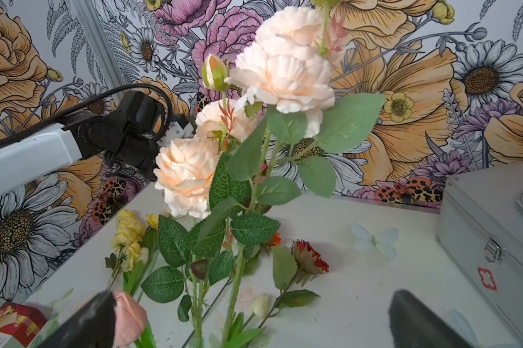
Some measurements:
1. Is the right half of the image free of the salmon tulip at (x=127, y=318)?
A) no
B) yes
B
2. Slicing the image top to bottom at a point between the pink flowers at (x=286, y=77) and the salmon tulip at (x=127, y=318), would the pink flowers at (x=286, y=77) be in the left or right half?
A) right
B) left
A
